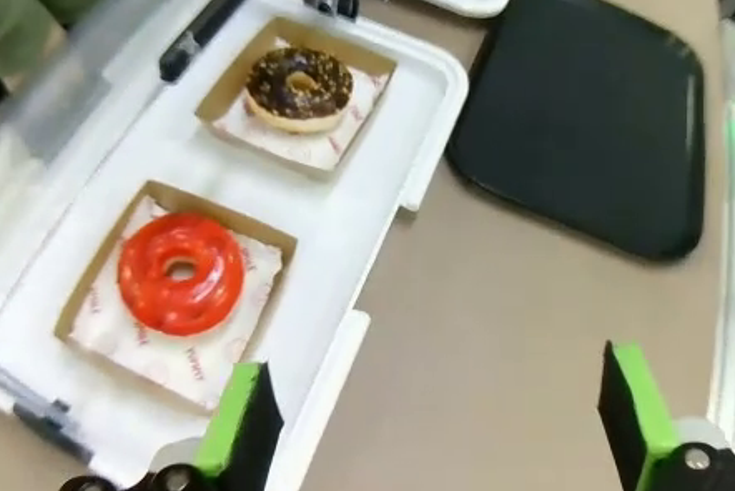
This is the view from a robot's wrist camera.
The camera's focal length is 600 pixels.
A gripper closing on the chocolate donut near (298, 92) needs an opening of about 9.1 centimeters.
